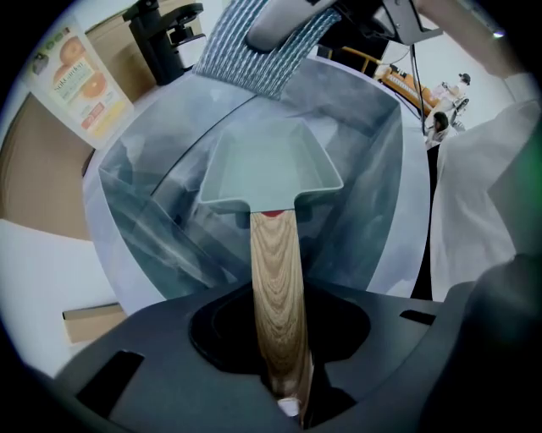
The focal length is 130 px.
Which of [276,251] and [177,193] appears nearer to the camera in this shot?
[276,251]

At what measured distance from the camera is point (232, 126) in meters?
0.257

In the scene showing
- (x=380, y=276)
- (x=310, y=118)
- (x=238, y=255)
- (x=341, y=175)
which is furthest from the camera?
(x=310, y=118)

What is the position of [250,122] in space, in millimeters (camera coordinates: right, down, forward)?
(-56, -223, 260)

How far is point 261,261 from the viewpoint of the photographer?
0.299 ft

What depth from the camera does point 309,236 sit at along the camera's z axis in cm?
19.0

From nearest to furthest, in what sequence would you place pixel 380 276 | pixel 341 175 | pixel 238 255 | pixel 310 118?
pixel 380 276 → pixel 238 255 → pixel 341 175 → pixel 310 118

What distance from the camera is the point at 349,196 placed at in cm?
20.4

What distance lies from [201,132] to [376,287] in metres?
0.377

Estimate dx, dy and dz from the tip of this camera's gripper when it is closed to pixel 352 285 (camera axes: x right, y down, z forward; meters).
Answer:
(0.050, -0.002, -0.031)

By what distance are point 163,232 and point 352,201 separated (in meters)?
0.274

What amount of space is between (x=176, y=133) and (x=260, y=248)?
0.277 metres

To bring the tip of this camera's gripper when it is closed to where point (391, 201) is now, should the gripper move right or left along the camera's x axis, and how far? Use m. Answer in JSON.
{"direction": "right", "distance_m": 0.090}

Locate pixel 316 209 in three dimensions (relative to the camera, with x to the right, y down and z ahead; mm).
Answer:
(69, -11, 202)

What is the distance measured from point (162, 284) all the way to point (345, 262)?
0.154 metres

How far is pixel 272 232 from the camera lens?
10.0 cm

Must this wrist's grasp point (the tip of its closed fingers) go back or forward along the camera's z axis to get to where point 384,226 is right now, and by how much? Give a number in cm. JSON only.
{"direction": "back", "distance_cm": 2.9}

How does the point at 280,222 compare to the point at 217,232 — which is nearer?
the point at 280,222

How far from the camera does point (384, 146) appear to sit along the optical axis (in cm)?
14.3

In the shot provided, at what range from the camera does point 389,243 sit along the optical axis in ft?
0.230

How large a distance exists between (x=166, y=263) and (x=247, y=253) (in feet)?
0.362

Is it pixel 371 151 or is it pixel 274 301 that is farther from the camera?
pixel 371 151

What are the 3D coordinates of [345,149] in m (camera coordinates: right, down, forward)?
(0.150, -0.142, 0.232)

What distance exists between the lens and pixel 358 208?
0.146 metres

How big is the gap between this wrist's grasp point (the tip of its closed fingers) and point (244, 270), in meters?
0.091

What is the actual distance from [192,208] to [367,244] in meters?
0.256

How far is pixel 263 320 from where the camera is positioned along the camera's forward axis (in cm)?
6.5
